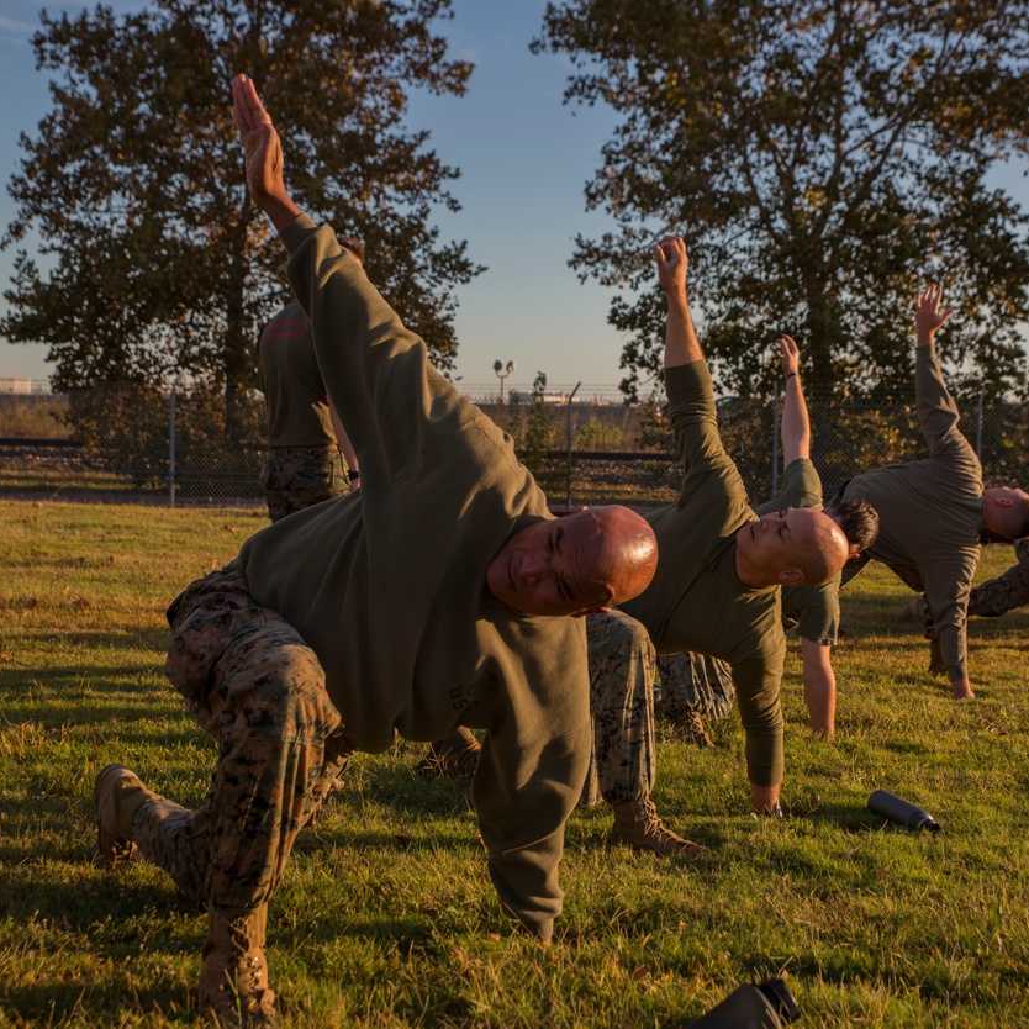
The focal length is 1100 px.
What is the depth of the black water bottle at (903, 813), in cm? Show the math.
Endpoints: (869, 796), (939, 830)
Physical size ≈ 33.8 cm
Apparent size = √((939 − 869)² + (830 − 796)²) = 78 px
Depth = focal length × physical size ÷ apparent size = 1100 × 33.8 ÷ 78 = 476.7 cm
